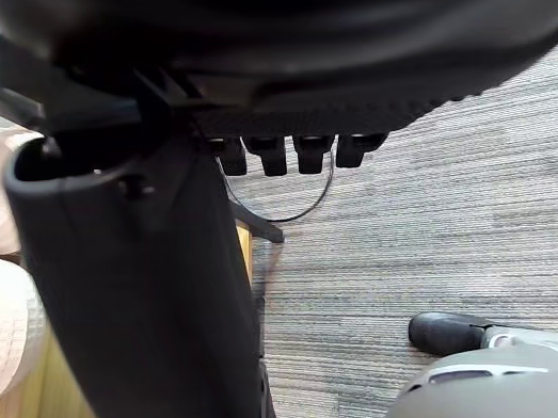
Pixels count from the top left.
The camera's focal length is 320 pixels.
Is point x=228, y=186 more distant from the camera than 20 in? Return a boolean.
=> True
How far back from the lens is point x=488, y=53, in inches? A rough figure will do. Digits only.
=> 2
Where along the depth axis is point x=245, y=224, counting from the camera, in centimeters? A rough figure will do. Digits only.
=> 52
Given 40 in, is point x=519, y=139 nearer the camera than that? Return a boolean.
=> True
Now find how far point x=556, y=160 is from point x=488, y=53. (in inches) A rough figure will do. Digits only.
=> 24
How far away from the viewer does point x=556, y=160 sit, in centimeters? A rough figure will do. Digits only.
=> 51
